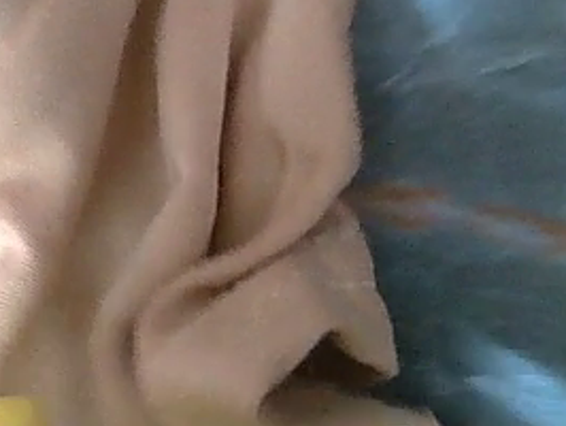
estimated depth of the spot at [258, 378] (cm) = 8.6
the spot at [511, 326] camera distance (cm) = 10.2
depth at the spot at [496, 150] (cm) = 9.2
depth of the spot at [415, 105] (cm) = 9.4
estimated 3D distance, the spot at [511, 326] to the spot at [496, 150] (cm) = 2.2
